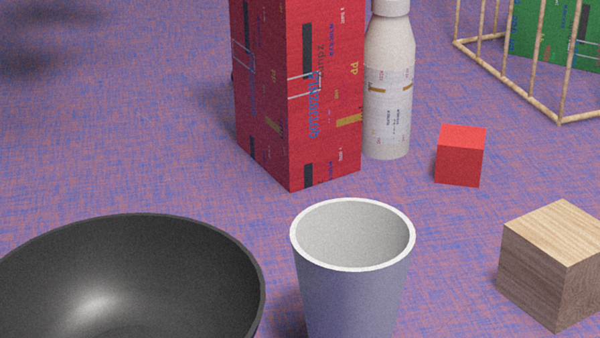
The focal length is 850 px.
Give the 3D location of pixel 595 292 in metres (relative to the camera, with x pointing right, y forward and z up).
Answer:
(0.184, 0.531, -0.077)

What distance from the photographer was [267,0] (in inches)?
23.88

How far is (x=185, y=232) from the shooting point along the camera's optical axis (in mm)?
543

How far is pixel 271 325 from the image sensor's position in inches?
21.14

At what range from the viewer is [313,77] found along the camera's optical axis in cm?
62.6

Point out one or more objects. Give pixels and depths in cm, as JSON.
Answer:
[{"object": "block", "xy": [459, 155], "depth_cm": 65.9}, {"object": "cube", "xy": [552, 265], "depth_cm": 51.0}, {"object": "cup", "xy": [351, 246], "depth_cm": 52.2}, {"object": "bottle", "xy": [388, 80], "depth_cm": 67.0}]

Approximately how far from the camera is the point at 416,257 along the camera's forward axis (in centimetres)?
59.5

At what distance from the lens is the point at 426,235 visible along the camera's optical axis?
0.617 meters

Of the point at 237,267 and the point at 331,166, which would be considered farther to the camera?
the point at 331,166

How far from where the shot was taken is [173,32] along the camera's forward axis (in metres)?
0.951

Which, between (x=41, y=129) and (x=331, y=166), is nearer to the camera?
(x=331, y=166)

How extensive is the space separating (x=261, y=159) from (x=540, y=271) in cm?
26.0

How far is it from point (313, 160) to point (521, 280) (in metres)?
0.195

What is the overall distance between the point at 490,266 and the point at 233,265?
183mm

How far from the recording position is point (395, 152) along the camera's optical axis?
70.6 cm

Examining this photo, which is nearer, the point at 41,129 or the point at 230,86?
the point at 41,129

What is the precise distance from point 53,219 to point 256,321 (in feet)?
0.812

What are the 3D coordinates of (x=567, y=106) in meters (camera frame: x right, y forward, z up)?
(0.247, 0.787, 0.058)
